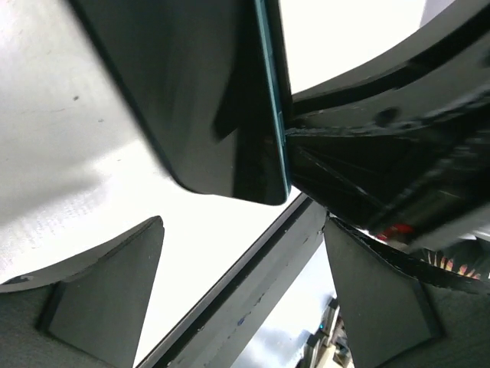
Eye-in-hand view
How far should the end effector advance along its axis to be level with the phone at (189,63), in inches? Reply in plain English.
Only counting the approach direction, the phone at (189,63) is forward of the fingertip plane by 1.1 inches.

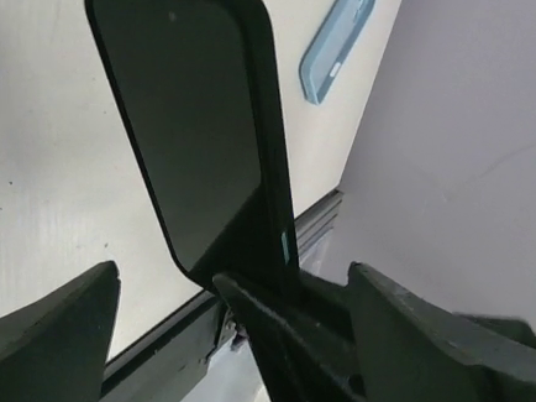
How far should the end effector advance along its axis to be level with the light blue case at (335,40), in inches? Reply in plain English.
Only counting the approach direction, the light blue case at (335,40) is forward of the fingertip plane by 15.0 inches.

